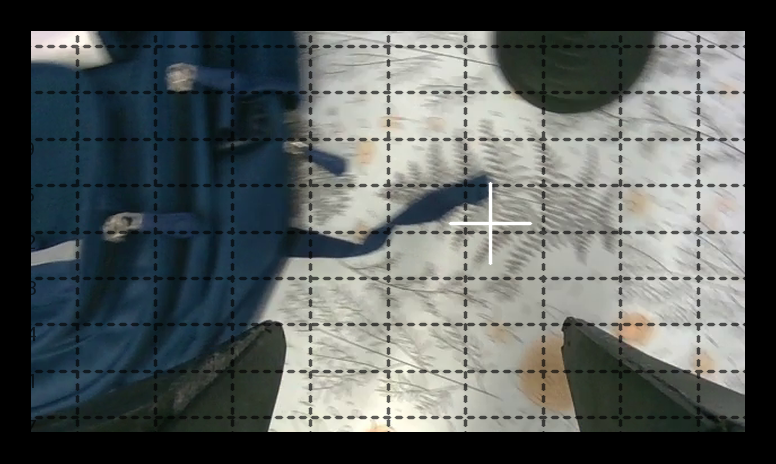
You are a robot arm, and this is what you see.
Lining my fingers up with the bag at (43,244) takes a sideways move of 182 mm left.
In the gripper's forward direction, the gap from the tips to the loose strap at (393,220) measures 154 mm.
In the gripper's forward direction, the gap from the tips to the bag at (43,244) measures 77 mm.
